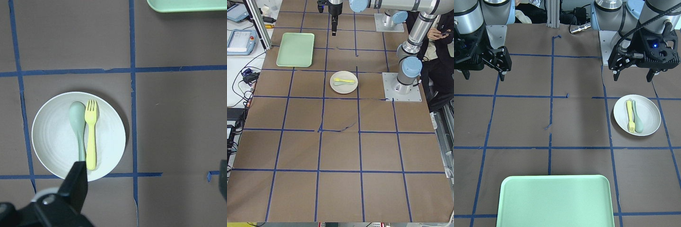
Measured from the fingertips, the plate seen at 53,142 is 38.7 cm away.
